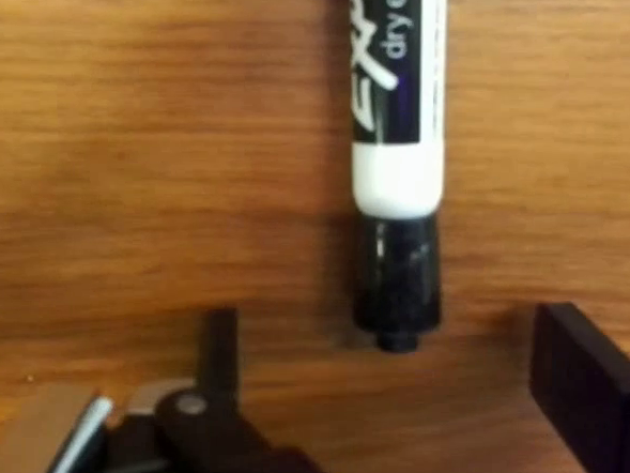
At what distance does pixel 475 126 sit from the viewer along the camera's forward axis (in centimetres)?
17.6

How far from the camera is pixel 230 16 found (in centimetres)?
16.5

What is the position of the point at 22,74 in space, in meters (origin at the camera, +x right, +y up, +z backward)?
(-0.062, 0.034, -0.164)

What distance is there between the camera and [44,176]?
0.556ft

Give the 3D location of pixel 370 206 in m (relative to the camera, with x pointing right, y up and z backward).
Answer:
(0.011, 0.006, -0.163)

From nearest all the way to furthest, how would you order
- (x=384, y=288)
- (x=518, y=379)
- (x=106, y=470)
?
(x=106, y=470) → (x=384, y=288) → (x=518, y=379)

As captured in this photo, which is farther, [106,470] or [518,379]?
[518,379]

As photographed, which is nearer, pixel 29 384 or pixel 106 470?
pixel 106 470

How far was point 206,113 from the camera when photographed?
17.0 cm

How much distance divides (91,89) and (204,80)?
24 mm

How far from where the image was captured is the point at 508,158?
0.587 feet

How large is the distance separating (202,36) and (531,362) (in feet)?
0.328

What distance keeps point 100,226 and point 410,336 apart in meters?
0.072

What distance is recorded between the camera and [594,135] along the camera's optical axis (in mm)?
180

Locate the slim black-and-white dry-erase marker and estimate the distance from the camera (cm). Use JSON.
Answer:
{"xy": [399, 102], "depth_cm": 15.7}

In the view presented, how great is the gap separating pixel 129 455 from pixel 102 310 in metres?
0.070

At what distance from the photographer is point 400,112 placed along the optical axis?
0.157m

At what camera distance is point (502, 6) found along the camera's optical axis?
0.170 meters
